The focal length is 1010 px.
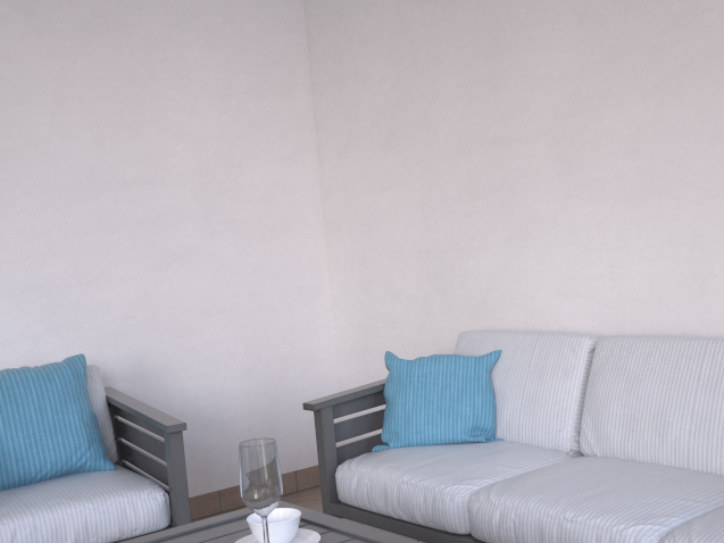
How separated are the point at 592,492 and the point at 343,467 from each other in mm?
1000

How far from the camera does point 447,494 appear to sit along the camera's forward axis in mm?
3016

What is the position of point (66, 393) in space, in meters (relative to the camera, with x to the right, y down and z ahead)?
(-1.04, 0.43, 3.57)

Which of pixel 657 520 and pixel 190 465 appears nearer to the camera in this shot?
pixel 657 520

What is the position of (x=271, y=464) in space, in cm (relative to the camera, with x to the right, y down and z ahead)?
(-19, 40, 208)

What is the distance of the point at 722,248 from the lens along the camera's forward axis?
3.10 m

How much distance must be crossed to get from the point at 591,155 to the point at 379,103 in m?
1.20

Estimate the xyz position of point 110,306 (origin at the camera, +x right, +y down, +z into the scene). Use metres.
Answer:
(-1.03, 0.14, 4.16)

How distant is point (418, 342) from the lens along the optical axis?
431 centimetres

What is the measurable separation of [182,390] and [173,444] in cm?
101

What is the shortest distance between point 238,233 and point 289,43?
0.94m

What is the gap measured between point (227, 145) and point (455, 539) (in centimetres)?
221

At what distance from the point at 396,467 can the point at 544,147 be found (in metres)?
1.27

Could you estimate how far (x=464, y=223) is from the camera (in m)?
4.01

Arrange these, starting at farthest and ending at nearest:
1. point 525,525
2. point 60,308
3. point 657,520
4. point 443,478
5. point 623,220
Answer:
point 60,308, point 623,220, point 443,478, point 525,525, point 657,520

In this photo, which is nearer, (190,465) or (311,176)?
(190,465)

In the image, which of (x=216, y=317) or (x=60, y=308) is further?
(x=216, y=317)

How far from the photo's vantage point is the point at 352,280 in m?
4.66

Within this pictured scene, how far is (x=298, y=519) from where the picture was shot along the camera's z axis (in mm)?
2282

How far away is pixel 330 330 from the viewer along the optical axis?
189 inches

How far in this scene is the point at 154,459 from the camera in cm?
360

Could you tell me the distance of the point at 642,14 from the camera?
3246mm

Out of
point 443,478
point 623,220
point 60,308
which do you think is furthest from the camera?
point 60,308
